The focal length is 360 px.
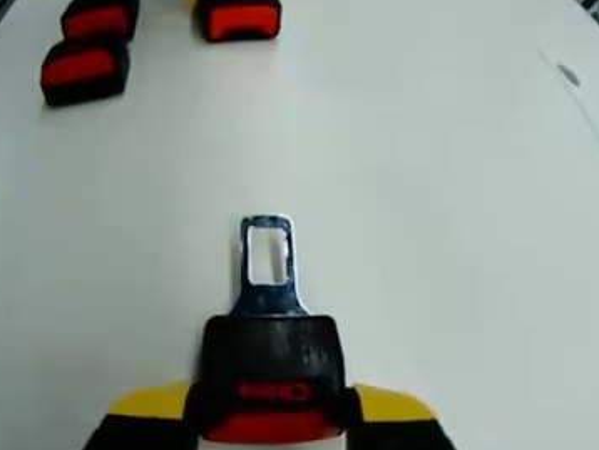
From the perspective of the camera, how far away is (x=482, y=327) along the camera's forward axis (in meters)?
0.15

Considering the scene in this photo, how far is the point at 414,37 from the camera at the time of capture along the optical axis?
0.825ft

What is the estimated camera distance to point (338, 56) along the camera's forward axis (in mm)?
220

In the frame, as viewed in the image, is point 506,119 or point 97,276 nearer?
point 97,276

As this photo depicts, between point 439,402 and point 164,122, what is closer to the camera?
point 439,402

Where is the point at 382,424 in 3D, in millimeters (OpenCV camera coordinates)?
(23, 51, 79)

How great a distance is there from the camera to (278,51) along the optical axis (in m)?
0.21

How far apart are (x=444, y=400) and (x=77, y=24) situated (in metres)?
0.29

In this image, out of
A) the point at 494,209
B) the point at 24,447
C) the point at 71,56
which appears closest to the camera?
the point at 24,447

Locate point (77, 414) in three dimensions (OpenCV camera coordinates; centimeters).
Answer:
(-8.7, 7.7, 10.7)

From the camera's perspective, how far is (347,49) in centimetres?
22.5

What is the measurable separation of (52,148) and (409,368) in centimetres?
21.0

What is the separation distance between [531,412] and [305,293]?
14.3 centimetres

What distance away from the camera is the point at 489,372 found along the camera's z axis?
0.15 meters

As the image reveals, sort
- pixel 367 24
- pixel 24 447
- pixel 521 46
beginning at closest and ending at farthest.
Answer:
pixel 24 447 → pixel 367 24 → pixel 521 46

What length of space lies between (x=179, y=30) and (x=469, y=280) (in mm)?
237

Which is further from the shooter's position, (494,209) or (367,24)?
(367,24)

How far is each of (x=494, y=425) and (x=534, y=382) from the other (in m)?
0.04

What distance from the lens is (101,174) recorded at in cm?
15.4

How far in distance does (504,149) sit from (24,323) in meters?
0.30

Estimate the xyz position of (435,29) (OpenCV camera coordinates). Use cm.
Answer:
(12.8, -17.4, 26.8)

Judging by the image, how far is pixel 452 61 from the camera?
24.8 cm

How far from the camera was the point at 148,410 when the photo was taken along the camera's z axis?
0.263 feet
